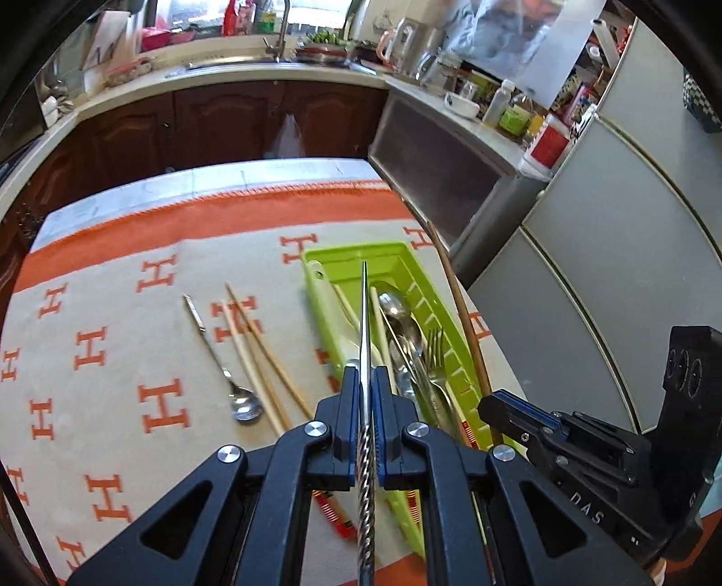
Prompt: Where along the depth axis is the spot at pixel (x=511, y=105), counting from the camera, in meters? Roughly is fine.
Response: 0.58

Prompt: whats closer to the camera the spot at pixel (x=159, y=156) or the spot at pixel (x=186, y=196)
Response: spot at pixel (x=186, y=196)

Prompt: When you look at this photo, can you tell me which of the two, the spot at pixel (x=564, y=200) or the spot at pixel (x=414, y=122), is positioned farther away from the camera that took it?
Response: spot at pixel (x=414, y=122)

